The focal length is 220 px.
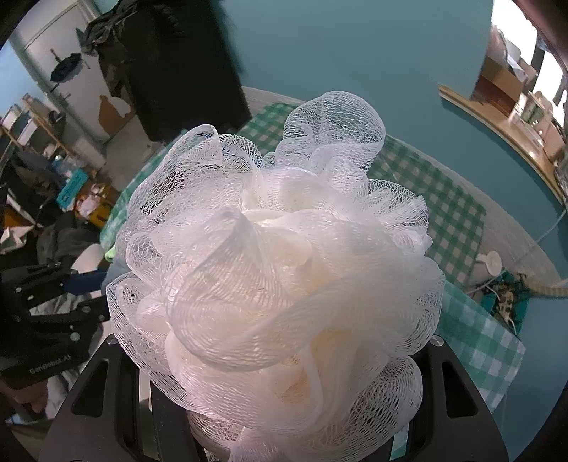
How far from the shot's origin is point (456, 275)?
54.0cm

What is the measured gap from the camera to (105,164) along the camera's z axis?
1807 mm

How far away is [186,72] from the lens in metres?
0.771

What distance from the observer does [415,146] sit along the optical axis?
0.705m

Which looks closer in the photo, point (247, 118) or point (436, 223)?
point (436, 223)

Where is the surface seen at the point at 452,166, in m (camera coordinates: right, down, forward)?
(0.694, -0.246, 0.625)

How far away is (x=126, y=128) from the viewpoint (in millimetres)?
2028

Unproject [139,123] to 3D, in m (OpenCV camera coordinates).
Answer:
(-1.588, -1.243, 1.979)

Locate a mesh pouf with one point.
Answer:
(277, 284)

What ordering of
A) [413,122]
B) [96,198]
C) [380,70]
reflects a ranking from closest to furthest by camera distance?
[380,70] < [413,122] < [96,198]

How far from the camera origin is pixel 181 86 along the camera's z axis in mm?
810

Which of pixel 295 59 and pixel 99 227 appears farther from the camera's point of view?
pixel 99 227

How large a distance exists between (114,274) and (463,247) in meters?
0.914

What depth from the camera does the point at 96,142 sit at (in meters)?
1.876

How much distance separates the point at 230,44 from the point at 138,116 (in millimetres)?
613

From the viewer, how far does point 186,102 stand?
0.888 metres

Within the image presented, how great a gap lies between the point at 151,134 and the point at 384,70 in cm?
122.5

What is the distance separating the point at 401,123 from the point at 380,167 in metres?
0.204
